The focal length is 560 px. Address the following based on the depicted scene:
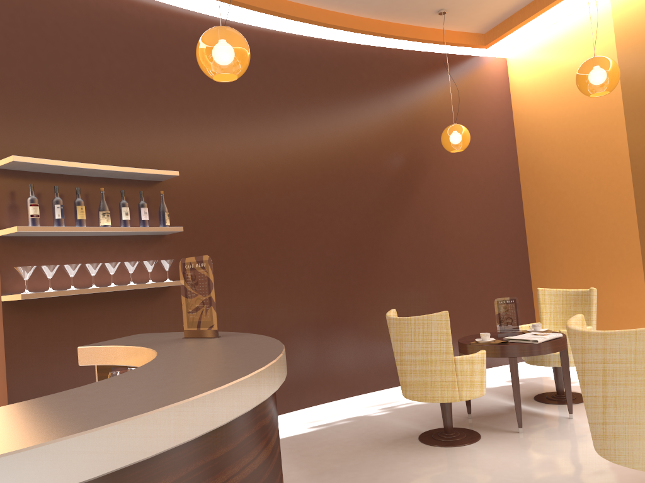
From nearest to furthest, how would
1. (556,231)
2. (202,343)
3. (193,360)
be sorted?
(193,360) < (202,343) < (556,231)

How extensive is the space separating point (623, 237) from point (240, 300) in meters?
3.79

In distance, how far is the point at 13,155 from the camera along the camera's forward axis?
3.74m

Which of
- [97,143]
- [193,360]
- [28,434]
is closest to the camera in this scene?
[28,434]

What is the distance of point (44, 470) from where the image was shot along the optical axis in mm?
1065

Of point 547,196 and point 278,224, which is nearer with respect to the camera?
point 278,224

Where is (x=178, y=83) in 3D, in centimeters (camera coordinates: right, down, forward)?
(-124, -136, 481)

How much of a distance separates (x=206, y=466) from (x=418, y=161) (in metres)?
5.21

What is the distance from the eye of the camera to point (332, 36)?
5991mm

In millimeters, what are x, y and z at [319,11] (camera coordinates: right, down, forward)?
(-28, -2302, 5570)

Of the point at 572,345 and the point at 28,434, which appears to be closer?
the point at 28,434

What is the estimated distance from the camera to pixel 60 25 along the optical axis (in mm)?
4102

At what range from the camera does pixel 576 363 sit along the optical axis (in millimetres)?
2831

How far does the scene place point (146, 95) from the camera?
15.0 ft

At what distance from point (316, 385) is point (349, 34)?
367 cm

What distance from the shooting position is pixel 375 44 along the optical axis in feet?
20.7

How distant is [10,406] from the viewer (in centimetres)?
147

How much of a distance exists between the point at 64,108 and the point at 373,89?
3241mm

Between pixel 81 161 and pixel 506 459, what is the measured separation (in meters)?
3.68

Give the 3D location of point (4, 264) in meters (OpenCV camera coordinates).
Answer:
(-2.06, 0.15, 3.61)

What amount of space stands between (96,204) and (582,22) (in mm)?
5105

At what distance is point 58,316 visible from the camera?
3863 mm

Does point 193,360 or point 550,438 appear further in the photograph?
point 550,438
